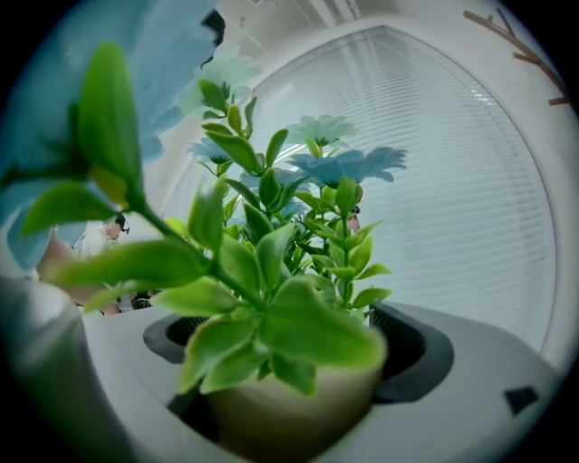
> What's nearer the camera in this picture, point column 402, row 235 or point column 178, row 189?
point column 402, row 235
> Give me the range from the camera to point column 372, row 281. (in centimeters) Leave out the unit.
28.0
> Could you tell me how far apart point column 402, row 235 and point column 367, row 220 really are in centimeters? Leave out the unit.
8.7
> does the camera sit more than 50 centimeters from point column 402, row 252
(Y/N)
N
